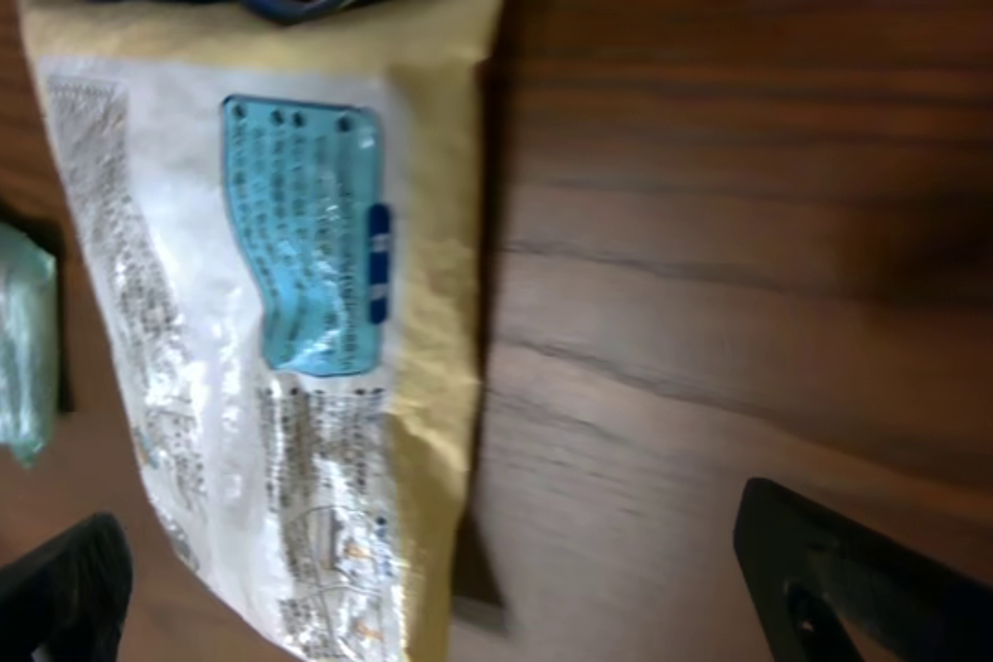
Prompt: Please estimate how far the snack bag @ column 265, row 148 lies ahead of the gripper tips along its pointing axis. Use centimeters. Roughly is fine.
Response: 4 centimeters ahead.

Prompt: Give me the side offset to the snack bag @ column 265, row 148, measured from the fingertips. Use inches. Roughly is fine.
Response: About 1 inch to the left, I think.

